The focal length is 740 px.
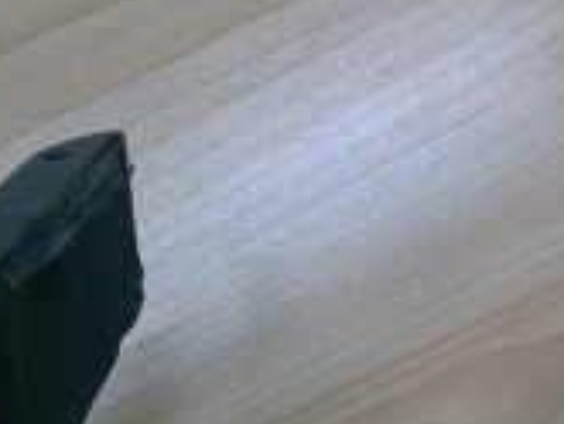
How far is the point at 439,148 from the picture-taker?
16.5 cm

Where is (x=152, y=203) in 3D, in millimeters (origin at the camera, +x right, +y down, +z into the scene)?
(-26, -2, 152)

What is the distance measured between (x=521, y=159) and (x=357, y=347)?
59 mm

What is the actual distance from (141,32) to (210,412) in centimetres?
8.2

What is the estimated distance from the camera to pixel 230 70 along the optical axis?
16.4cm

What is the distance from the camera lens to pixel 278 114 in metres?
0.162

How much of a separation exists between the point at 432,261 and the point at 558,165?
4.1cm

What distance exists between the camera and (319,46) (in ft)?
0.558

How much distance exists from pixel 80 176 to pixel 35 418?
29mm

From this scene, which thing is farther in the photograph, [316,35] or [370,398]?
[316,35]

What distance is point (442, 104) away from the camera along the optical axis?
0.169m

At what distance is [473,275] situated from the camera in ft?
0.511

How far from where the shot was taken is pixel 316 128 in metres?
0.163

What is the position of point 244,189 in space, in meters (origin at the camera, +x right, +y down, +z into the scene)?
(-0.007, -0.005, 0.155)

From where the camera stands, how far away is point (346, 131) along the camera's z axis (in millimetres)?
163

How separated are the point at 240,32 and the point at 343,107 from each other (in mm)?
29

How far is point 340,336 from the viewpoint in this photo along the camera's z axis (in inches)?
5.81

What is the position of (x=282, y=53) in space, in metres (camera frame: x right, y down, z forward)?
(0.000, -0.036, 0.168)

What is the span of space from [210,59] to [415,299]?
6.8 cm

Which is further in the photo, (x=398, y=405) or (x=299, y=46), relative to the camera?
(x=299, y=46)
